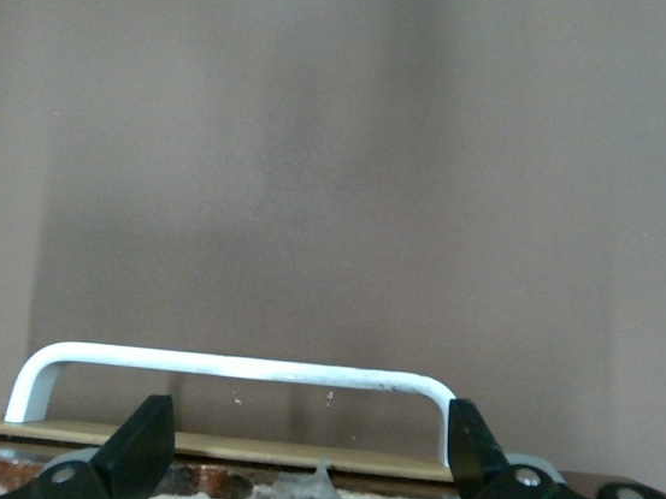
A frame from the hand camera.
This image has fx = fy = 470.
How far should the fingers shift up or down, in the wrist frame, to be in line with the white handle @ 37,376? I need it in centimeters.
up by 0.1
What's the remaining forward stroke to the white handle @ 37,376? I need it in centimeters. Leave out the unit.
4.0
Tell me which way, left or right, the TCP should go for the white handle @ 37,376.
left
